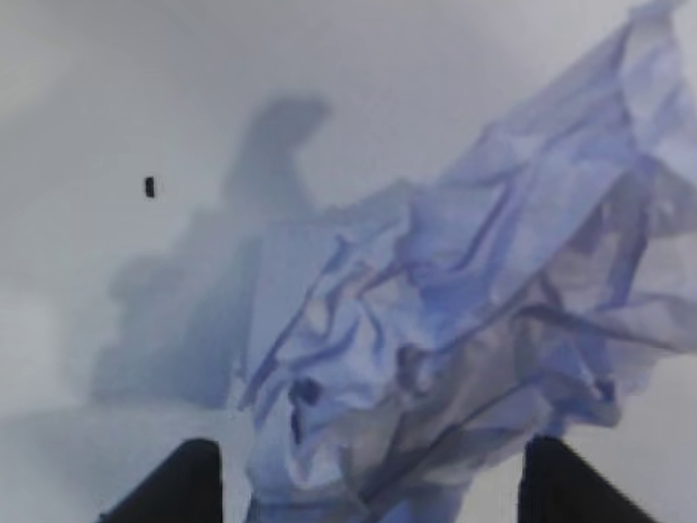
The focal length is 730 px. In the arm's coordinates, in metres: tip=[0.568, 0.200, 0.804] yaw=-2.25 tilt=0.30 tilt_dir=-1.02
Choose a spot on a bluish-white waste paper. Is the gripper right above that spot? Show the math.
Bluish-white waste paper: pixel (481, 310)
Spot straight below the gripper: (370, 490)
Gap right in the picture ≈ 0.011 m
Gap up in the picture ≈ 0.032 m
Picture right, in the arm's axes = (cos(yaw), sin(yaw)) = (cos(-2.25), sin(-2.25)) = (-0.628, -0.778)
Picture up, in the arm's axes = (-sin(yaw), cos(yaw)) = (0.778, -0.628)
Move = gap right × picture right + gap up × picture up = 0.011 × (-0.628, -0.778) + 0.032 × (0.778, -0.628) = (0.018, -0.029) m
New position = tip + move = (0.568, 0.200) + (0.018, -0.029) = (0.586, 0.171) m
Distance to move = √(0.018² + (-0.029)²) = 0.034 m
Lined up (within 0.02 m)? 0.034 ≥ 0.02, so no
